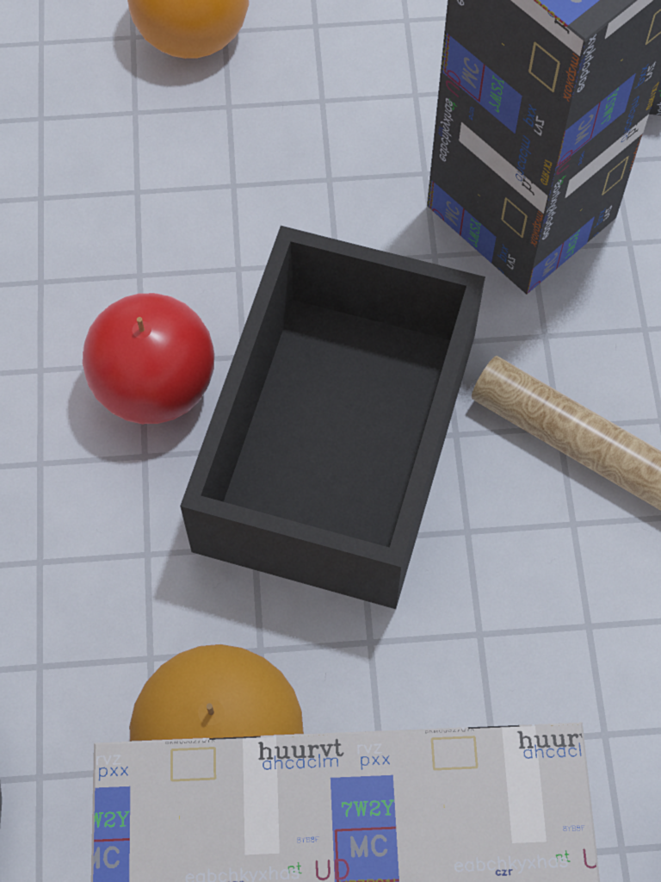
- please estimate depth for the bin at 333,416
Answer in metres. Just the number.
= 0.768
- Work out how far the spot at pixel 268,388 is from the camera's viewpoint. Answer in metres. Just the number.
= 0.774
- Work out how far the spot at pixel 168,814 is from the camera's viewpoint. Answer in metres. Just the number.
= 0.494
